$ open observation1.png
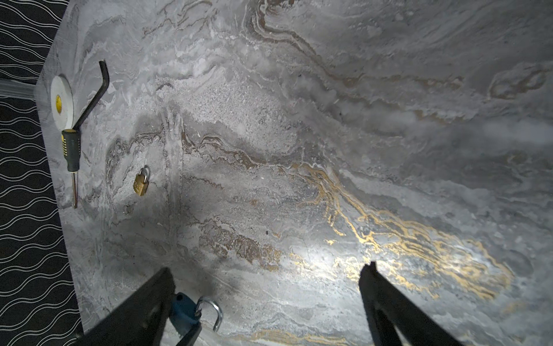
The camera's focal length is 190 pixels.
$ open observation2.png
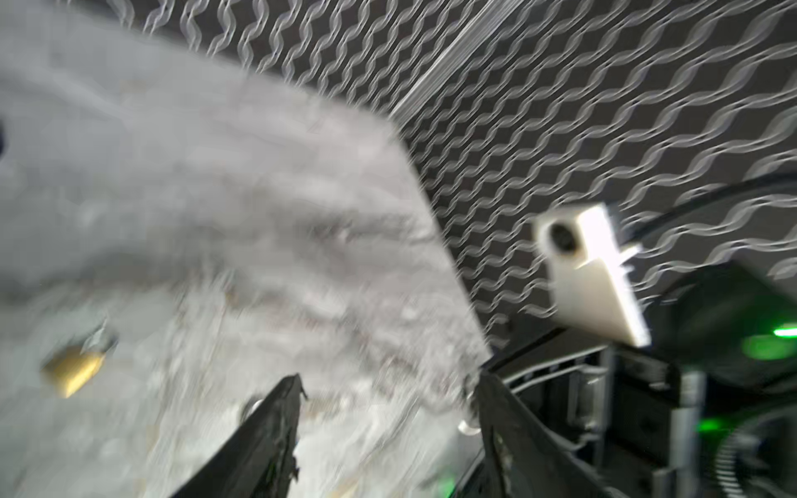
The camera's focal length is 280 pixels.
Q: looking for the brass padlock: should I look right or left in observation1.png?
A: left
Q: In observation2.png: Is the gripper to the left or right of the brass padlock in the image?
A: right
